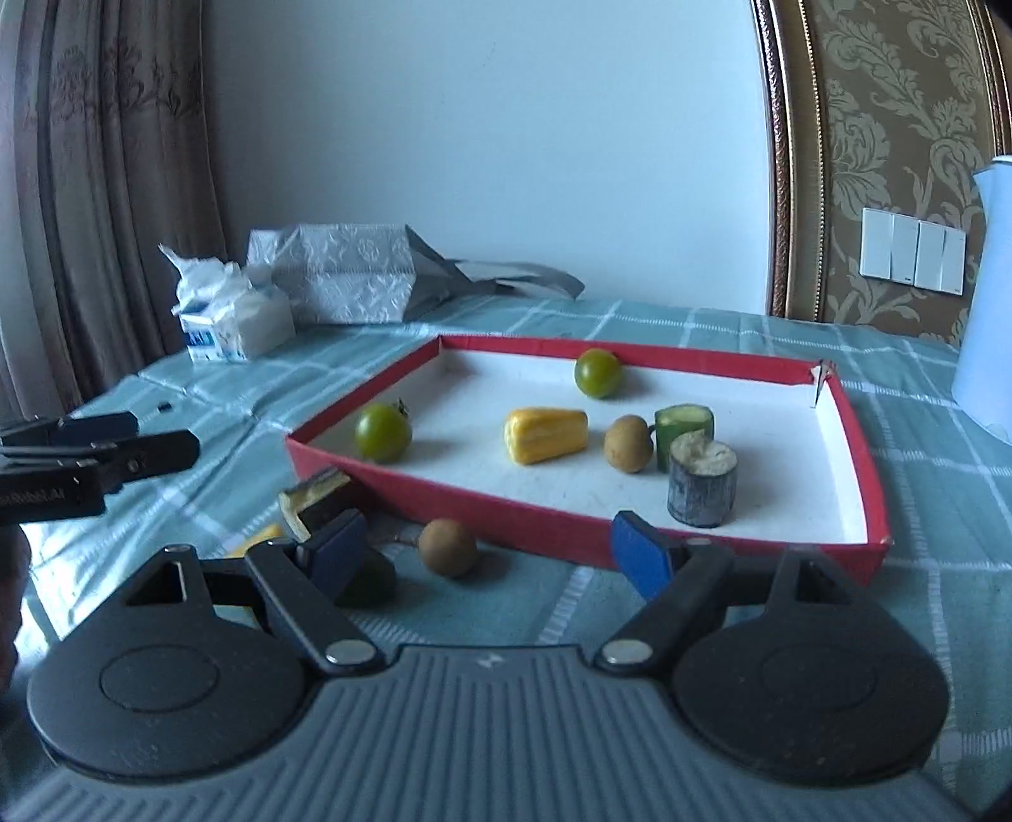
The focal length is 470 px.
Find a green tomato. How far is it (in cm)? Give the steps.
Location: (383, 432)
Opposite edges: (354, 436), (411, 429)
Span in the image = sqrt((411 - 354)^2 + (436 - 429)^2) = 57 px
Real span ≈ 3.5 cm
Depth = focal length * real span / span in the image = 470 * 3.5 / 57 = 28.9 cm
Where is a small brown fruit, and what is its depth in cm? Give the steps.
Location: (628, 443)
Opposite edges: (628, 415), (628, 473)
Span in the image = 473 - 415 = 58 px
Real span ≈ 3.3 cm
Depth = focal length * real span / span in the image = 470 * 3.3 / 58 = 26.7 cm
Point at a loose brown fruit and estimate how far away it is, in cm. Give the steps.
Location: (448, 547)
Opposite edges: (425, 526), (470, 571)
Span in the image = sqrt((470 - 425)^2 + (571 - 526)^2) = 64 px
Real span ≈ 2.8 cm
Depth = focal length * real span / span in the image = 470 * 2.8 / 64 = 20.6 cm
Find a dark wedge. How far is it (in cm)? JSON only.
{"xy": [317, 500], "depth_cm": 21.6}
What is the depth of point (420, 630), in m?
0.177
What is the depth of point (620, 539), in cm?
12.2
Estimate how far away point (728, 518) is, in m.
0.207
